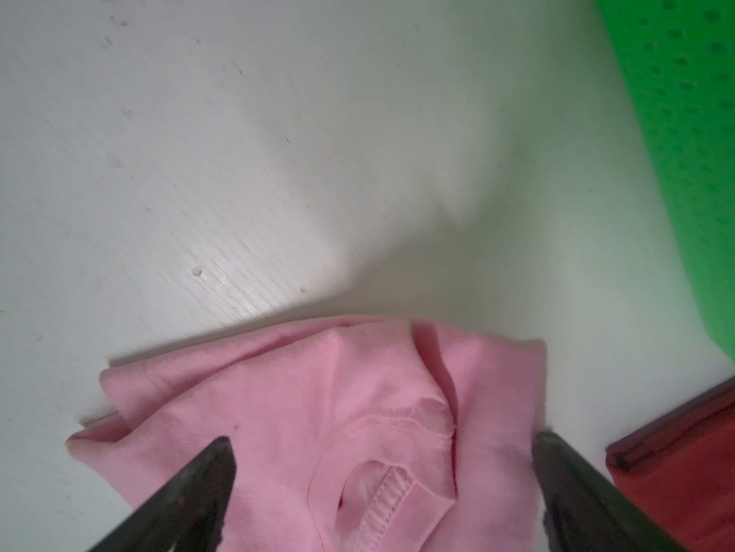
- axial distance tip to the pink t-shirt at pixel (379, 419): 5 cm.
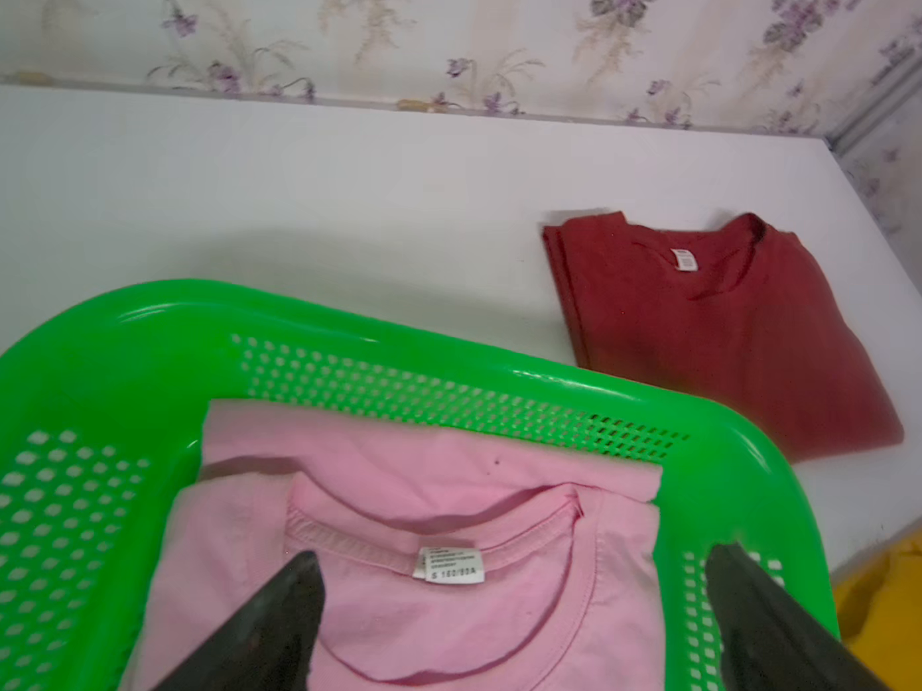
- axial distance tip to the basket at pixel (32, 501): 6 cm.
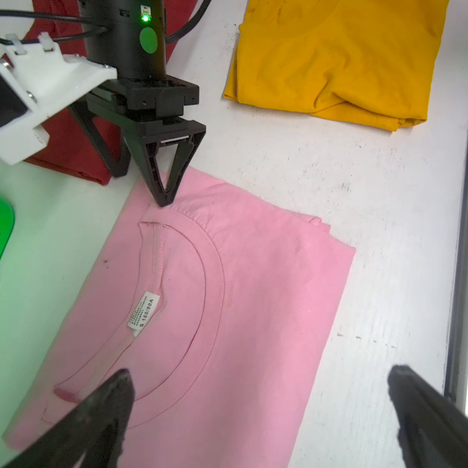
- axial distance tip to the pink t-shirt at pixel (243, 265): 15 cm.
